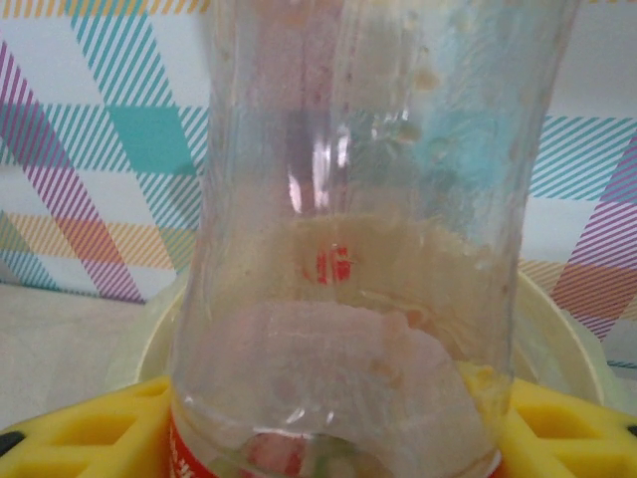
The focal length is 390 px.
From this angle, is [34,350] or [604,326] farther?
[34,350]

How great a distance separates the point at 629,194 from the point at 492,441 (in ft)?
1.398

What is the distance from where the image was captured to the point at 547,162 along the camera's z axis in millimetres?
374

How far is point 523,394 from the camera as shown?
0.242ft

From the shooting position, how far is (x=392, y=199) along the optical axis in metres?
0.431

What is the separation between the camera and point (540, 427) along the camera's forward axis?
71mm

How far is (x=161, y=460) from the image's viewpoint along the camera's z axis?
0.069 m

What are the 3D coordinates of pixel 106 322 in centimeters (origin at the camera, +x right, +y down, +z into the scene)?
(-33.9, 13.4, 63.7)

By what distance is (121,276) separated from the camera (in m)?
0.647

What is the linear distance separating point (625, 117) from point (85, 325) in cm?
75.1

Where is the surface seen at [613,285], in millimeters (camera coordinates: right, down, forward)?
(352, 53, 455)

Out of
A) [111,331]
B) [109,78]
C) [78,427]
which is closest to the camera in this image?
[78,427]

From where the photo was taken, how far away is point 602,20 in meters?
0.293

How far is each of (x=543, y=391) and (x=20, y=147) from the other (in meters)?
0.619

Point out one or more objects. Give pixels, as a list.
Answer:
- clear bottle [348, 249]

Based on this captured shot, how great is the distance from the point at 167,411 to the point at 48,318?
28.38 inches

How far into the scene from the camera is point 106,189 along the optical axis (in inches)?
20.49

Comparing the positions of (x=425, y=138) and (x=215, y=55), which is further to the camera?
(x=425, y=138)
